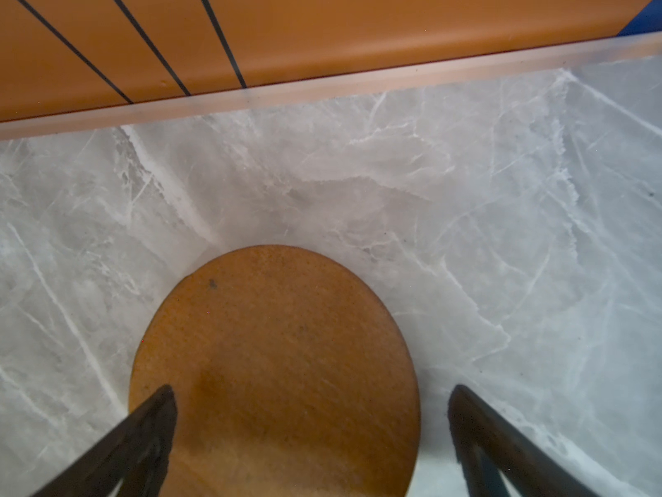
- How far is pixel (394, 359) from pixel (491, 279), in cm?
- Best guess: 5.1 centimetres.
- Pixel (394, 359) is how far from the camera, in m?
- 0.103 metres or so.
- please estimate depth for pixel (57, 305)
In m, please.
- Close to 0.123 metres.
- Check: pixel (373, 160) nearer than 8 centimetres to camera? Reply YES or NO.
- NO
